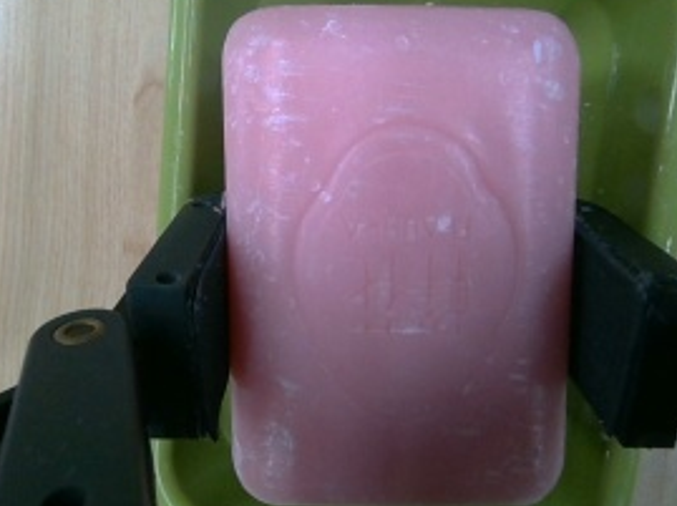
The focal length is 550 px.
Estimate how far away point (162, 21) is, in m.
0.134
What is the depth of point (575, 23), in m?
0.106
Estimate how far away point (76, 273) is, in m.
0.146
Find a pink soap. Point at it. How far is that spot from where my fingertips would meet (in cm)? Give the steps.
Where the fingertips would meet: at (383, 234), depth ≈ 11.2 cm
Pink soap: at (403, 104), depth ≈ 6.7 cm
Ahead = object depth - fingertip depth = 6.7 - 11.2 = -4.5 cm
Right of the fingertips ≈ -0.1 cm
Down from the fingertips ≈ -1.7 cm
Total distance = √(ahead² + right² + down²) = √((-4.5)² + (-0.1)² + (-1.7)²) = 4.8 cm
